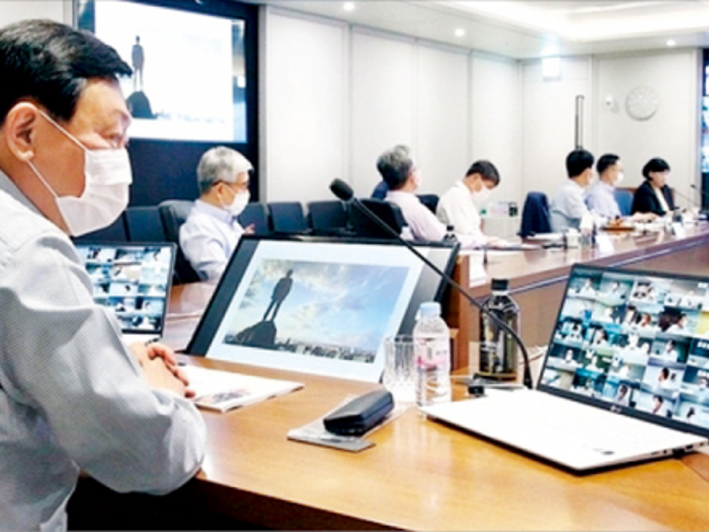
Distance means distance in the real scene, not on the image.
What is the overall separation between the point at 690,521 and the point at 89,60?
0.88 m

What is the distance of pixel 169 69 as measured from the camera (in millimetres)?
6354

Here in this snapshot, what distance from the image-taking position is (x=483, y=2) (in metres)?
7.78

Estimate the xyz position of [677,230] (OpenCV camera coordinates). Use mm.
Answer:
(1933, -212, 5465)

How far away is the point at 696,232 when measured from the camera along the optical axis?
5608 millimetres

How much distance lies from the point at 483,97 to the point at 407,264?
8.08 meters

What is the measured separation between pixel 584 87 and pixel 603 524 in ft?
31.1

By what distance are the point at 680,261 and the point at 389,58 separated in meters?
3.98

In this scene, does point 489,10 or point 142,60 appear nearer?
point 142,60

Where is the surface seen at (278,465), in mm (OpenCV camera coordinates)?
(-97, 256, 1177)

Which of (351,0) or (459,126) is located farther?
(459,126)

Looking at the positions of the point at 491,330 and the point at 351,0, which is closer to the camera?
the point at 491,330

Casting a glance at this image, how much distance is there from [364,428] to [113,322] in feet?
1.38

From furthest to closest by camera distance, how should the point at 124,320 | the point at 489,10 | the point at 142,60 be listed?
the point at 489,10 → the point at 142,60 → the point at 124,320

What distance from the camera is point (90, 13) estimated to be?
5.75 m

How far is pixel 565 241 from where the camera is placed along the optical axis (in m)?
4.57

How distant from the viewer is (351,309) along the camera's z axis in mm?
1740

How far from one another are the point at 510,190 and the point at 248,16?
420 cm

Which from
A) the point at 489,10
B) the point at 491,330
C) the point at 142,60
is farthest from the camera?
the point at 489,10

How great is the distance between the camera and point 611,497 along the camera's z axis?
104cm

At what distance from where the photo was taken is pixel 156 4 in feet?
20.5

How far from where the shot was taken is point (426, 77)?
8.65m

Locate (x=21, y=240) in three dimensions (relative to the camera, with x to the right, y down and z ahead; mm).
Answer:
(-352, -27, 971)
